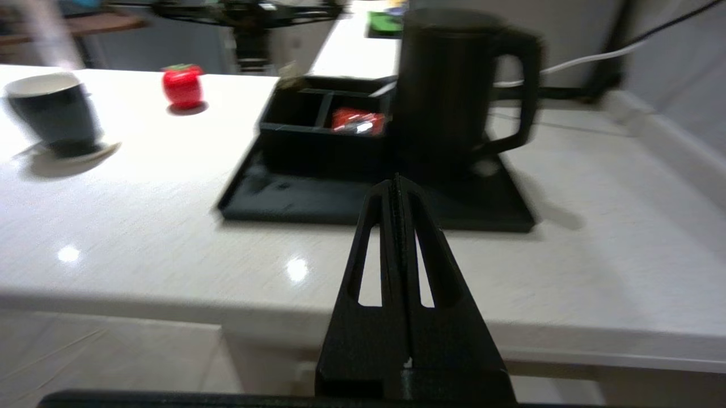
### What depth would a depth sensor at the camera report for the spot at pixel <602, 253>?
369 mm.

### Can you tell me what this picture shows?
A black gripper points over a glossy white countertop that holds a dark tray with a large handled black vessel and a divided box, along with a red apple-like object and a dark cup.

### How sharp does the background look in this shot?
Blurry and out of focus

### What distance separates the spot at pixel <347, 221> from the camera?
378 mm.

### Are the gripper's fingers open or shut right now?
The gripper looks closed, with its two fingers together.

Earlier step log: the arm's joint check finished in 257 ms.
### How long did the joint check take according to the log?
257 ms

### Relative to the matte black jug-shaped kettle @ <448, 85>, how far back does the spot at pixel <279, 111> sit?
101 mm.

